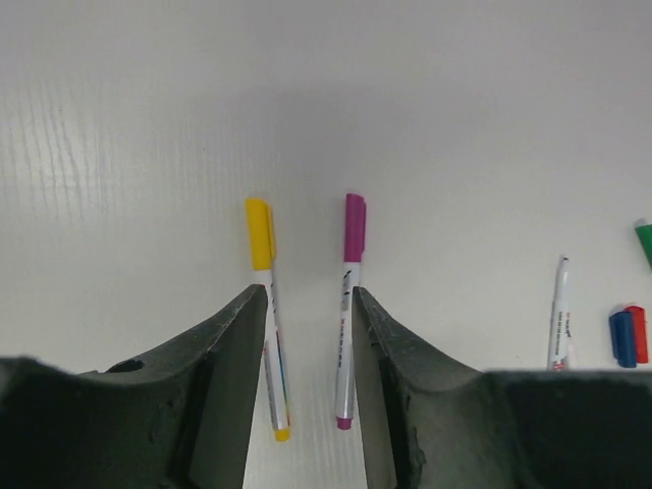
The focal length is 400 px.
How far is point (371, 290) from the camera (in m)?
0.253
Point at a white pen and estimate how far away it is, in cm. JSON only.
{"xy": [560, 323], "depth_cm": 28.7}
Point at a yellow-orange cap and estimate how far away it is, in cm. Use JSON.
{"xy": [259, 211], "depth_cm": 23.0}
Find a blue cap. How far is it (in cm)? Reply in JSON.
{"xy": [621, 323], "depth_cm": 29.3}
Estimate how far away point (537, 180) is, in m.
0.287
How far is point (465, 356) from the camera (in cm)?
26.7
